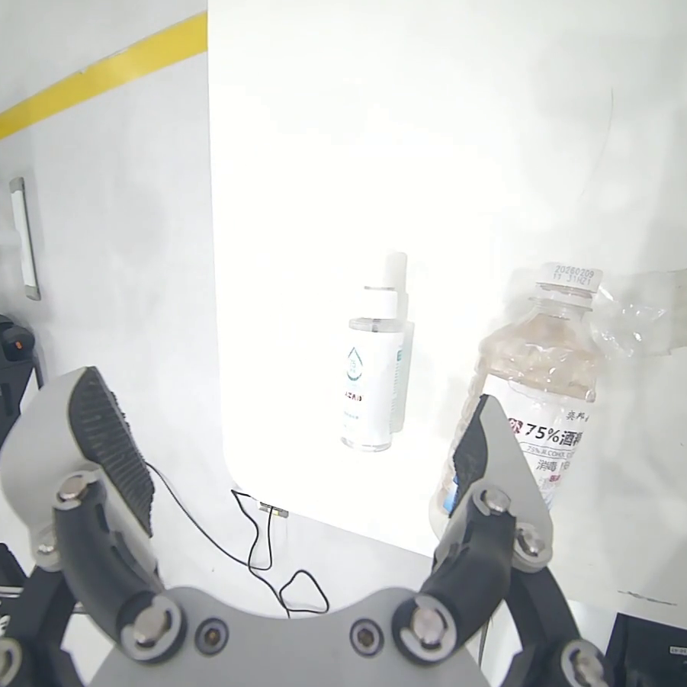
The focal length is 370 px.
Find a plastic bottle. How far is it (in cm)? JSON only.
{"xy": [376, 335], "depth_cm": 24.6}
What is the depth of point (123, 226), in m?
1.218
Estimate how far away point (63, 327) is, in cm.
148.3
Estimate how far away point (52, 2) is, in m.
1.151
